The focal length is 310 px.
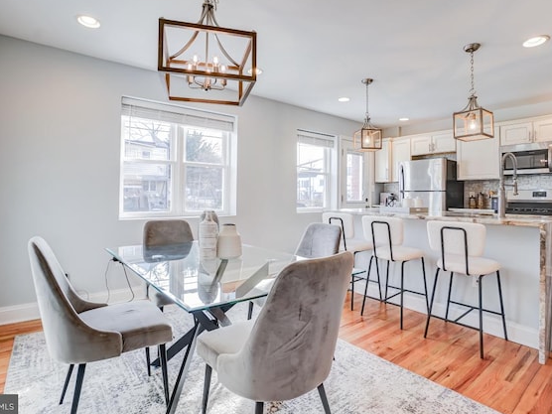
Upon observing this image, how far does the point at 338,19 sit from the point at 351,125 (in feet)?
10.8

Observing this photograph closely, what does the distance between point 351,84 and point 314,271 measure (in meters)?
3.33

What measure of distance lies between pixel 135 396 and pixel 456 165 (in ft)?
17.3

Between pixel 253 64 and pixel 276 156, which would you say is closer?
pixel 253 64

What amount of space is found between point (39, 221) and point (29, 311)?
0.80 metres

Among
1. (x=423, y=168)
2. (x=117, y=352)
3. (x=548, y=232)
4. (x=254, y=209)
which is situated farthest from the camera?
(x=423, y=168)

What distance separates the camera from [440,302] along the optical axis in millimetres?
2993

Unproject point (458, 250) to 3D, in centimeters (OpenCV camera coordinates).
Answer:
(136, 33, 240)

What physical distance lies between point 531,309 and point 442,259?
2.44 ft

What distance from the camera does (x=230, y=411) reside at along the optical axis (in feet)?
5.40

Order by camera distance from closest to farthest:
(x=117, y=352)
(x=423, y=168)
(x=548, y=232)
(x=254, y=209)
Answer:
(x=117, y=352) < (x=548, y=232) < (x=254, y=209) < (x=423, y=168)

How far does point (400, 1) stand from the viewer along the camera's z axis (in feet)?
7.18

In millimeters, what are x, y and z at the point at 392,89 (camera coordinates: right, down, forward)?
(1464, -1474, 3991)

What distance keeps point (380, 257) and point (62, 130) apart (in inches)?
125

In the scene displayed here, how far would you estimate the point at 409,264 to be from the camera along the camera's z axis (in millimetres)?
3236

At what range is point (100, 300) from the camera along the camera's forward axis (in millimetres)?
3067

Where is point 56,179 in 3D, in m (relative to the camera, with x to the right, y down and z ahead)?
(-2.03, -0.26, 2.85)

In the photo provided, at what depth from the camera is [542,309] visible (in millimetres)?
2232

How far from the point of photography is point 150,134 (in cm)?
350

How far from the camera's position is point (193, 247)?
255 cm

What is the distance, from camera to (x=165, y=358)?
64.7 inches

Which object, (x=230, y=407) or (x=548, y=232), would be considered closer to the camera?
(x=230, y=407)

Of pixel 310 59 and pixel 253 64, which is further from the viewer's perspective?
pixel 310 59
